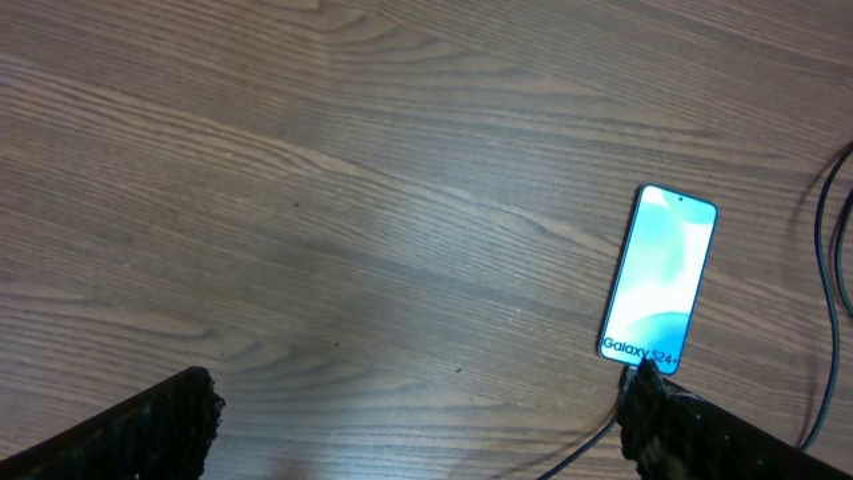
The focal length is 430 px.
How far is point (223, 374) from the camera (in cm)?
34.6
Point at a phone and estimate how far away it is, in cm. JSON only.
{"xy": [673, 222], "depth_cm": 38.0}
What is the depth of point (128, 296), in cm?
33.9
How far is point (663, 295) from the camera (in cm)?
37.9
